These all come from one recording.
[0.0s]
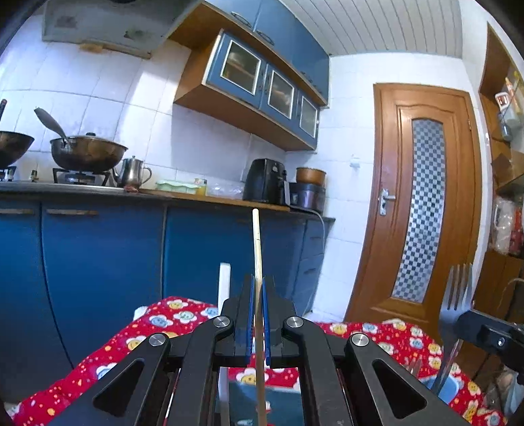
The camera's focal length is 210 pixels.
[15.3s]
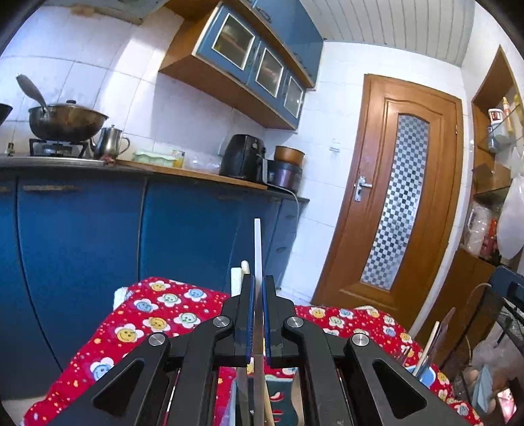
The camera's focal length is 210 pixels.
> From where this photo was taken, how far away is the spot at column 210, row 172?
About 103.0 centimeters.
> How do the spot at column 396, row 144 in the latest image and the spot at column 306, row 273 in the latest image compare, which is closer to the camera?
The spot at column 396, row 144 in the latest image.
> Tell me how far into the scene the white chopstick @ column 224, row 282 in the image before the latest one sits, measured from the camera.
About 12.2 centimeters.
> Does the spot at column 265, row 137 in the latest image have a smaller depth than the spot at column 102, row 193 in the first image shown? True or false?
False.
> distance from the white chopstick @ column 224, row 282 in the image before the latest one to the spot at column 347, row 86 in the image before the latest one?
About 191.0 centimeters.
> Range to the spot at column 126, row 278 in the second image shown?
About 51.2 centimeters.
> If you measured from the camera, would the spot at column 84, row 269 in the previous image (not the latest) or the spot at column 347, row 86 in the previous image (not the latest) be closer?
The spot at column 84, row 269 in the previous image (not the latest).
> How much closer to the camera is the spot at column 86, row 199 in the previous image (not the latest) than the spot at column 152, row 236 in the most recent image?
19.1 centimeters.
